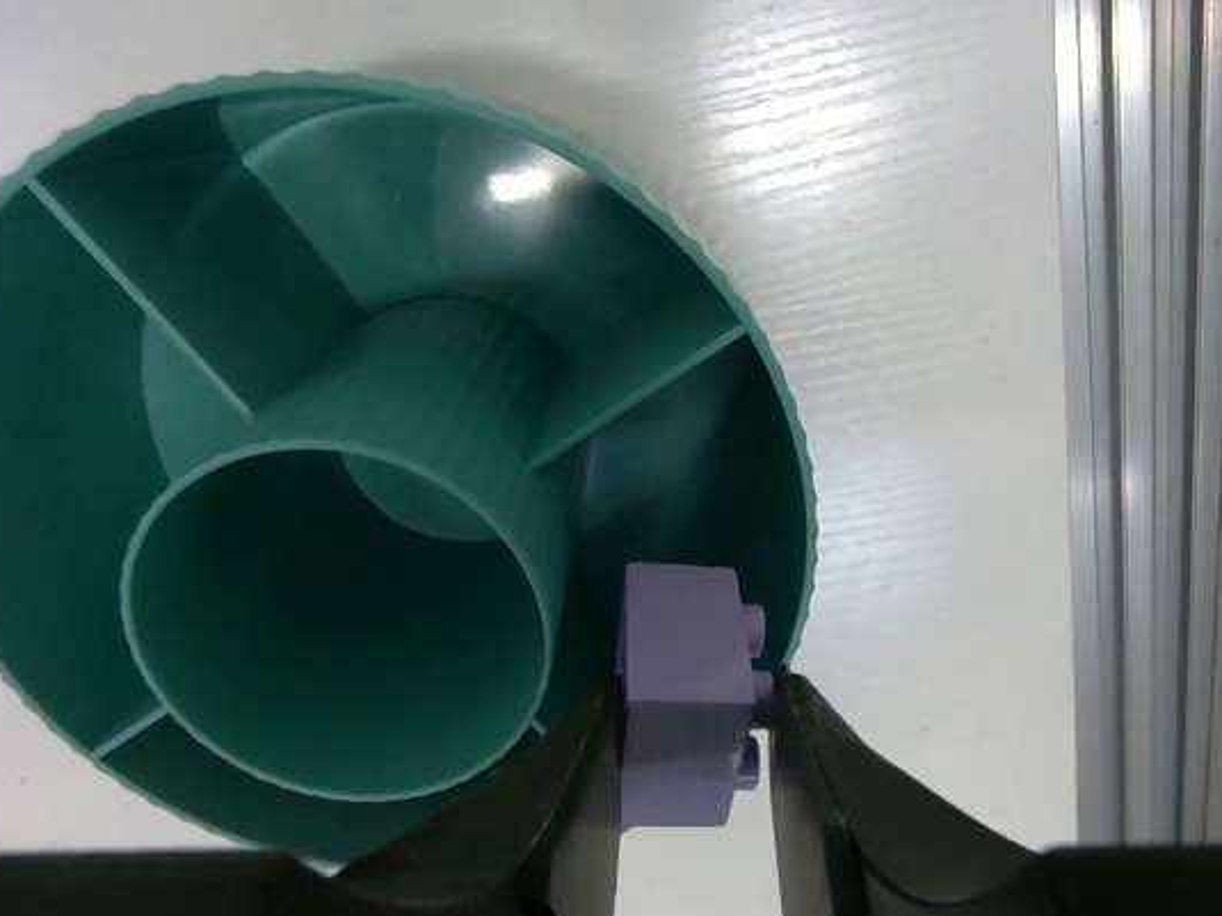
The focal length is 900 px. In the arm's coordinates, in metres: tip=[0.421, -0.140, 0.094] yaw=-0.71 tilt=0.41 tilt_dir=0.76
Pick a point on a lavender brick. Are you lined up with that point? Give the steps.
Lavender brick: pixel (686, 697)
Spot straight below the gripper: (696, 689)
Offset right in the image ~ -0.002 m
Offset up in the image ~ 0.007 m
Image right, in the arm's axes = (cos(yaw), sin(yaw)) = (cos(-0.71), sin(-0.71)) = (0.758, -0.652)
Image up, in the arm's axes = (-sin(yaw), cos(yaw)) = (0.652, 0.758)
Move = offset right * image right + offset up * image up = -0.002 * (0.758, -0.652) + 0.007 * (0.652, 0.758) = (0.003, 0.007) m
Target = tip + move = (0.421, -0.140) + (0.003, 0.007) = (0.424, -0.133) m
Length of the move = sqrt(0.003**2 + 0.007**2) = 0.008 m
Lined up (within 0.02 m)? 0.008 < 0.02, so yes
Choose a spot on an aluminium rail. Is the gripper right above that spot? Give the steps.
Aluminium rail: pixel (1143, 412)
Spot straight below the gripper: (696, 689)
Offset right in the image ~ 0.141 m
Offset up in the image ~ 0.006 m
Image right, in the arm's axes = (cos(yaw), sin(yaw)) = (cos(-0.71), sin(-0.71)) = (0.758, -0.652)
Image up, in the arm's axes = (-sin(yaw), cos(yaw)) = (0.652, 0.758)
Move = offset right * image right + offset up * image up = 0.141 * (0.758, -0.652) + 0.006 * (0.652, 0.758) = (0.111, -0.087) m
Target = tip + move = (0.421, -0.140) + (0.111, -0.087) = (0.532, -0.227) m
Length of the move = sqrt(0.111**2 + (-0.087)**2) = 0.141 m
Lined up (within 0.02 m)? 0.141 >= 0.02, so no
